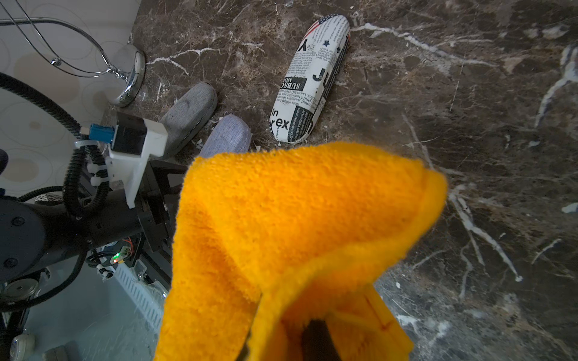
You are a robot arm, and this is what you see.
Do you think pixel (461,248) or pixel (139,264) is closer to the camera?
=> pixel (461,248)
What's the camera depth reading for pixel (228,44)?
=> around 370 mm
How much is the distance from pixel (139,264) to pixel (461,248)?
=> around 504 mm
